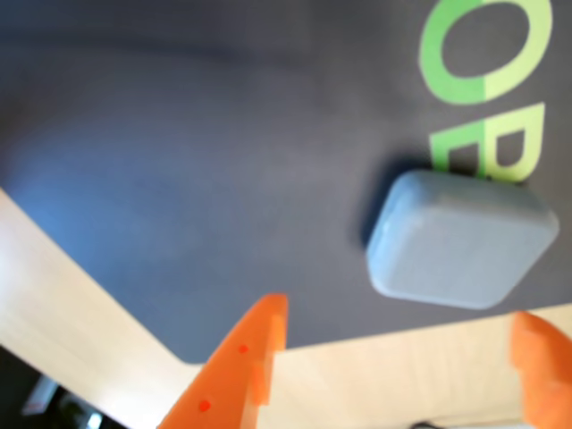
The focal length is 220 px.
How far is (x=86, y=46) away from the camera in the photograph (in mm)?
86

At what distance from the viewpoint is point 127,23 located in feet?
0.27

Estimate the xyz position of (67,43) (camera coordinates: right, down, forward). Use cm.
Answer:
(-8.5, -6.8, 8.5)

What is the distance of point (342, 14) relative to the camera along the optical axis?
7.7 cm

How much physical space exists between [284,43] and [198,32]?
0.03 metres

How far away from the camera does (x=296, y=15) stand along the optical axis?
0.256 feet

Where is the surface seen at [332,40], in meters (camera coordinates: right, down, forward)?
(0.020, -0.065, 0.082)

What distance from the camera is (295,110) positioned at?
9.5 cm

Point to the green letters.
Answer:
[486, 96]

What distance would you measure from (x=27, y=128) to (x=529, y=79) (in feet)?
0.73

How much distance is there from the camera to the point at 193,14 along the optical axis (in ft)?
0.26

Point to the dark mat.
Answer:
[180, 179]

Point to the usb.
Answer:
[460,239]

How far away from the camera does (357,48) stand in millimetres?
82

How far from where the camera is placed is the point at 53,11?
79mm
